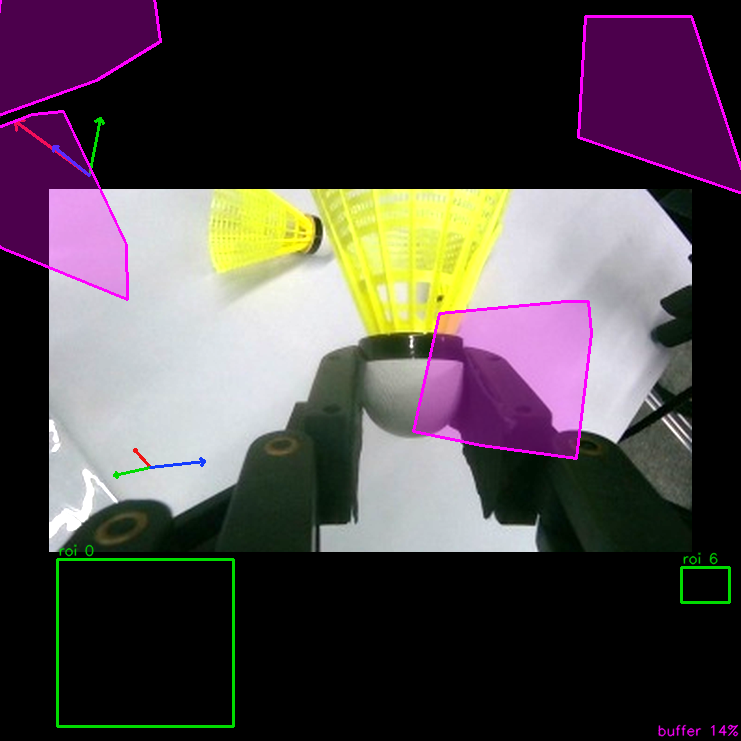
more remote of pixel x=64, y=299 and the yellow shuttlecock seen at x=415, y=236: pixel x=64, y=299
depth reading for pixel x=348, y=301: 11.3 inches
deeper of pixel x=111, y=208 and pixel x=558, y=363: pixel x=558, y=363
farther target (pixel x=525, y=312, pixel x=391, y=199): pixel x=525, y=312
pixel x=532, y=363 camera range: 12.9 inches
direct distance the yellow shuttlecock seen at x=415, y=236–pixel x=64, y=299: 9.1 inches
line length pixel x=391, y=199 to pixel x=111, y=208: 9.6 inches
